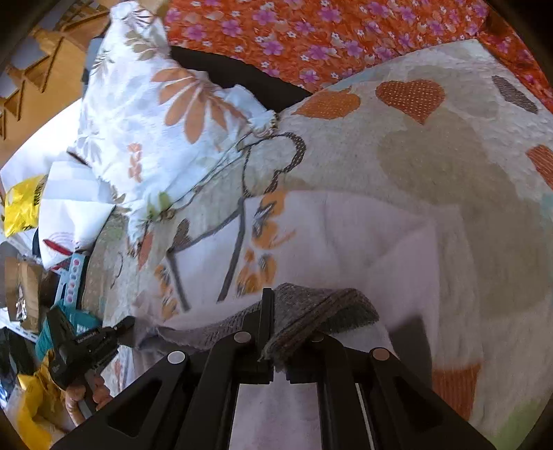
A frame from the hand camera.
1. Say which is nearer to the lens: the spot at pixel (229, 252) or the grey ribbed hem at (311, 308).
The grey ribbed hem at (311, 308).
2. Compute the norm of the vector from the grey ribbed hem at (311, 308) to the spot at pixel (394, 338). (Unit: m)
0.072 m.
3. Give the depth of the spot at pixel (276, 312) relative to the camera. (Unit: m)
0.100 m.
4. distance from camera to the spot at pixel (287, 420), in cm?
11.8 cm.
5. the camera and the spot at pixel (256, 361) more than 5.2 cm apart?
Yes.
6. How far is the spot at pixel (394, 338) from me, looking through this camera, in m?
0.111 m.
